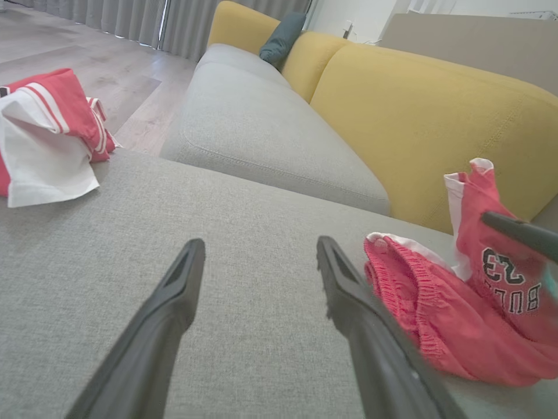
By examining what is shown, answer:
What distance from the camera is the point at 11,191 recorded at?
0.592ft

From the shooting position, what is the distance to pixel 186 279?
0.084 meters

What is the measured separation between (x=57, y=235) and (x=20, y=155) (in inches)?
2.58

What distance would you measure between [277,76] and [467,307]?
1.788 meters

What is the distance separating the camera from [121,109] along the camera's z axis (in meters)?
1.422

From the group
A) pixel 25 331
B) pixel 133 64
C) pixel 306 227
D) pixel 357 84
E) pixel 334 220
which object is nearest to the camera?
pixel 25 331

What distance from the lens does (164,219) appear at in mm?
270

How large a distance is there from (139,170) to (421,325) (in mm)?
339

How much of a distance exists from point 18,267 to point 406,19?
1.873 metres

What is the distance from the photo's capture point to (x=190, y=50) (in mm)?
3258

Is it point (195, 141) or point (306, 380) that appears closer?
point (306, 380)

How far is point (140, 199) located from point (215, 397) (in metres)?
0.204

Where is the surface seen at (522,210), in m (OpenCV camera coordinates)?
(0.585, 0.002, 0.704)

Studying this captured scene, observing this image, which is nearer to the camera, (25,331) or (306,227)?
(25,331)

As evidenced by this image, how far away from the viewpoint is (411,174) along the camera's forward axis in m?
0.759

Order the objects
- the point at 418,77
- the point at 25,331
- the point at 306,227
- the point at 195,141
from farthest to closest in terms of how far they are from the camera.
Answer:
the point at 418,77
the point at 195,141
the point at 306,227
the point at 25,331

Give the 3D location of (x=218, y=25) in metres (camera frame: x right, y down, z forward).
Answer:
(-0.522, -1.584, 2.448)

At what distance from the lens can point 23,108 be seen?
202 millimetres

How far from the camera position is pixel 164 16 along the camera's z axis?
303.1cm

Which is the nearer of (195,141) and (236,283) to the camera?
(236,283)

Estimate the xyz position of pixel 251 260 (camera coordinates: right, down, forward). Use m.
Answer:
(-0.026, 0.048, 0.266)

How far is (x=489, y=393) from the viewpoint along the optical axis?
0.242 meters

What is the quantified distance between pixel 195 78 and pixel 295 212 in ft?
3.152
